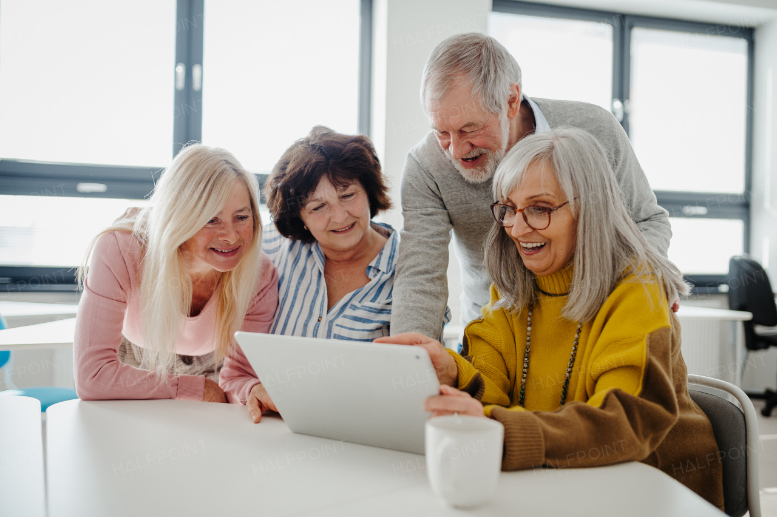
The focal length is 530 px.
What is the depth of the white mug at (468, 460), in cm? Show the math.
Edge pixels: (464, 415), (464, 506)
Real size ~ 10.8 cm
Size in pixels = 506 - 415 = 91 px
Depth = focal length * real size / size in pixels = 530 * 10.8 / 91 = 62.9 cm
